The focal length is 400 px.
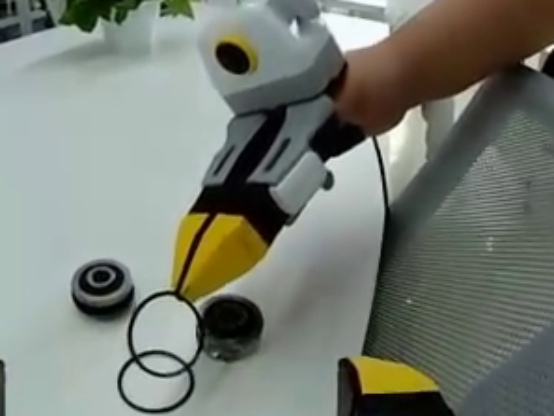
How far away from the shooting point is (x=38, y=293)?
0.242 meters

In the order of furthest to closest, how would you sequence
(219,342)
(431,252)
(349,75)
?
(431,252) > (349,75) > (219,342)

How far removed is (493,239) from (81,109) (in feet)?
1.810

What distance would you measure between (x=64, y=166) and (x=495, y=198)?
421mm

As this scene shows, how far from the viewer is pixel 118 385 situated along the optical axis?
19.9 centimetres

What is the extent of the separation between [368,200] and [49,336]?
31.4 cm

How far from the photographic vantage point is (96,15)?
0.743 metres

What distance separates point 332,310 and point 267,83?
15.9 cm

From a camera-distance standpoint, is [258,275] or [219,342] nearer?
[219,342]

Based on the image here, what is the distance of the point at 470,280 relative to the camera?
10.20 inches

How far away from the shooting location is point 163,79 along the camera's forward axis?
0.666 m

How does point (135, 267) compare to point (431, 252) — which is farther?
point (431, 252)

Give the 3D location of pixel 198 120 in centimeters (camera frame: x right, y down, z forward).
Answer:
(-10.4, -11.8, 51.7)

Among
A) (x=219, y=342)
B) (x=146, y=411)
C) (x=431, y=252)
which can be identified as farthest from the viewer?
(x=431, y=252)

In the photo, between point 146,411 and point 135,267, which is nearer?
point 146,411

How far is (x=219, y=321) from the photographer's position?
23.0 centimetres

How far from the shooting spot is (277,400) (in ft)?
0.689

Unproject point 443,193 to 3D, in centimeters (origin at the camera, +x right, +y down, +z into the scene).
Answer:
(15.6, -1.2, 34.6)

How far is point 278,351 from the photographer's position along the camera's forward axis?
23.9 centimetres

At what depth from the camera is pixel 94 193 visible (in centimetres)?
35.4

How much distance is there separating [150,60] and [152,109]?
302mm

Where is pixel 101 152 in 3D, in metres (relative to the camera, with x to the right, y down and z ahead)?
(-0.201, -0.064, 0.421)

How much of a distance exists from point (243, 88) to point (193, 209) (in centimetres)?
7.9
